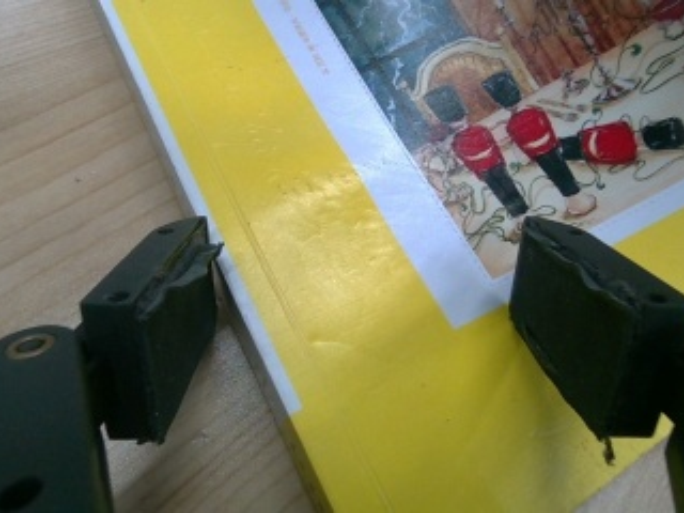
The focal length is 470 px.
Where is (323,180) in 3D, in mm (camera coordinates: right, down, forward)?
(-4, -17, 103)

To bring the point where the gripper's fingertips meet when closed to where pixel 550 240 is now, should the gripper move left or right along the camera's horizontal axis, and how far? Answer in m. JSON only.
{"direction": "right", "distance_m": 0.031}

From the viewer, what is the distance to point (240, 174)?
10.0cm

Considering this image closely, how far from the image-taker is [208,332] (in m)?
0.09

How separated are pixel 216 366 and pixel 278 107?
6.2 centimetres

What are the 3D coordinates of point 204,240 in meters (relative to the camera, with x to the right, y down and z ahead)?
(-0.027, -0.003, 0.089)

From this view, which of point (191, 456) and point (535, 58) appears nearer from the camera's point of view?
point (191, 456)

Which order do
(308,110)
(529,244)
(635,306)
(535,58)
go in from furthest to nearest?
(535,58) → (308,110) → (529,244) → (635,306)

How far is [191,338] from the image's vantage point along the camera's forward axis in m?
0.08

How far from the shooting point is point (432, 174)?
116 mm

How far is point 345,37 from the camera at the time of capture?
0.13 metres

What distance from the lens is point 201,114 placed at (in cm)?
10.5

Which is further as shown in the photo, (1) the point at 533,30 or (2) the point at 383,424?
(1) the point at 533,30

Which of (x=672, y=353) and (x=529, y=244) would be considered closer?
(x=672, y=353)

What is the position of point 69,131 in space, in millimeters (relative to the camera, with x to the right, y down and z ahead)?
(-74, -34, 125)

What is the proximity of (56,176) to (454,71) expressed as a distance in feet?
0.36

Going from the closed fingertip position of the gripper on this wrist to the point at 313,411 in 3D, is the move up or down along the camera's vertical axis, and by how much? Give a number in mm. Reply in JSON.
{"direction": "down", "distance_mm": 26}

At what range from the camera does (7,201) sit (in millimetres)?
112

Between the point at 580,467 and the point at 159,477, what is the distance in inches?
3.25

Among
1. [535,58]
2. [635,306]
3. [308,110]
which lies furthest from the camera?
[535,58]

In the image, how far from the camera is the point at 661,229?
4.34 inches

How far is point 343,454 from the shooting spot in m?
0.08

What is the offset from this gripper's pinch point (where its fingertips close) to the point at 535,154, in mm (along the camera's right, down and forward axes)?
(44, -29, 13)

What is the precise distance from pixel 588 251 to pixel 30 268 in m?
0.12

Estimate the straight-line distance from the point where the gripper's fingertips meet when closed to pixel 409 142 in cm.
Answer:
3.5

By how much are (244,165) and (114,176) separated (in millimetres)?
44

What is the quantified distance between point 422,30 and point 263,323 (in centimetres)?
9.7
